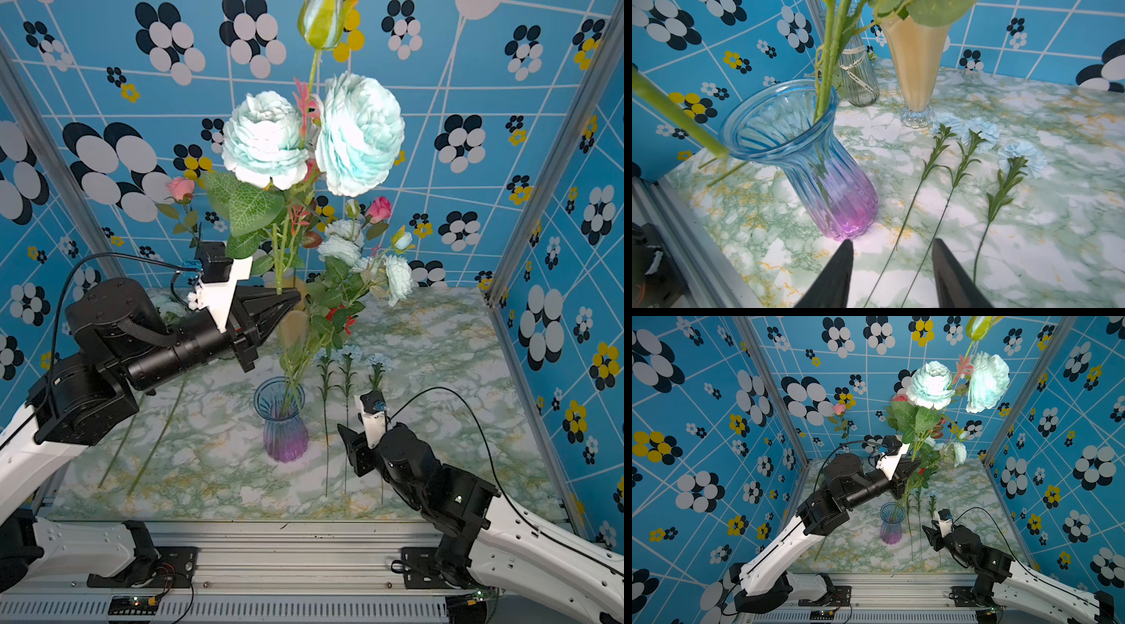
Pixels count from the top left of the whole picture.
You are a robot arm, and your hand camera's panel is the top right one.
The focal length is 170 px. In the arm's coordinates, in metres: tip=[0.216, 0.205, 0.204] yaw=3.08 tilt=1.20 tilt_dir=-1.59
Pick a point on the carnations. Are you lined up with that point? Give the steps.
Carnations: at (978, 133)
Where the gripper would land if lowered vertically: (903, 290)
Gap right in the picture ~ 0.162 m
Gap up in the picture ~ 0.228 m
Picture right, in the arm's axes = (cos(yaw), sin(yaw)) = (cos(3.08), sin(3.08)) = (-0.998, 0.062)
Picture up, in the arm's axes = (-sin(yaw), cos(yaw)) = (-0.062, -0.998)
Move = gap right * picture right + gap up * picture up = 0.162 * (-0.998, 0.062) + 0.228 * (-0.062, -0.998) = (-0.176, -0.217) m
Target = tip + move = (0.216, 0.205) + (-0.176, -0.217) = (0.040, -0.012) m
Distance to move = sqrt((-0.176)**2 + (-0.217)**2) = 0.279 m
Lined up (within 0.02 m)? 0.279 >= 0.02, so no
